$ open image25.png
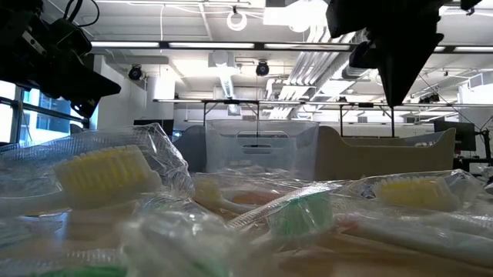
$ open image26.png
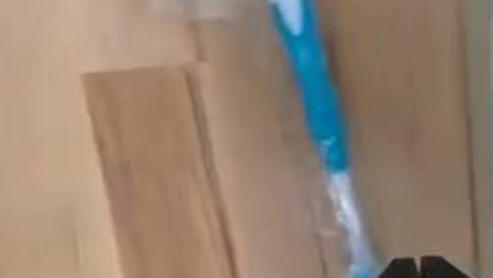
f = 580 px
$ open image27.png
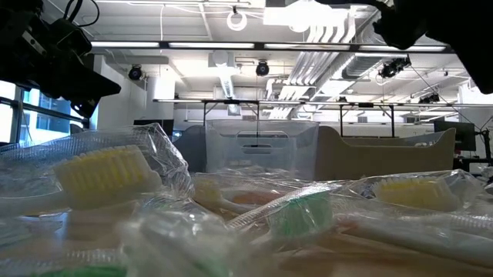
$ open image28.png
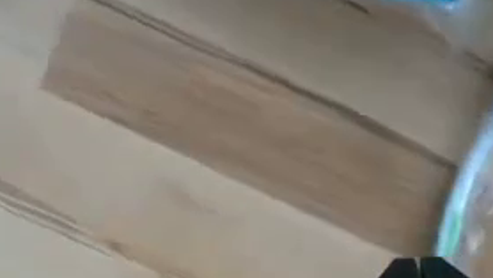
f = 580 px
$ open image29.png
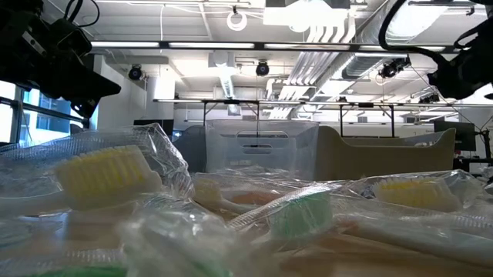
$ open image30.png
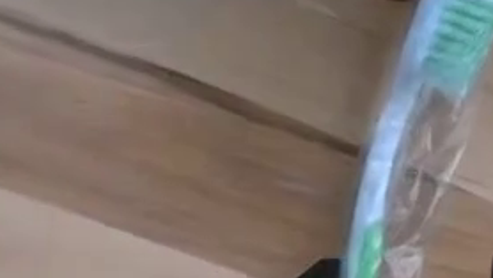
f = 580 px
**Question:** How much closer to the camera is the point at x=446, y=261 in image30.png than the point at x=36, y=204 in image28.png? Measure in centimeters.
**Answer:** 8.5 cm

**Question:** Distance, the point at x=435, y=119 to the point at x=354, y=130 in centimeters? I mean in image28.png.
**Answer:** ~2.9 cm

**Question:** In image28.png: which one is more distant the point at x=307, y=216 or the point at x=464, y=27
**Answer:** The point at x=307, y=216

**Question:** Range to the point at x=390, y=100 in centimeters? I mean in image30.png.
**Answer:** ~12.7 cm

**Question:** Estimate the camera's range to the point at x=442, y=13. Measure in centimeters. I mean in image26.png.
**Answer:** ~18.8 cm

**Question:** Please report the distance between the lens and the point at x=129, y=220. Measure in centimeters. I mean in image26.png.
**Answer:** ~22.0 cm

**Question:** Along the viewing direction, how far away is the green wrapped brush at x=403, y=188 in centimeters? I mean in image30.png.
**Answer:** ~13.6 cm

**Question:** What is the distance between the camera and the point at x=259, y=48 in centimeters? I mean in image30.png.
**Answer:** ~13.0 cm

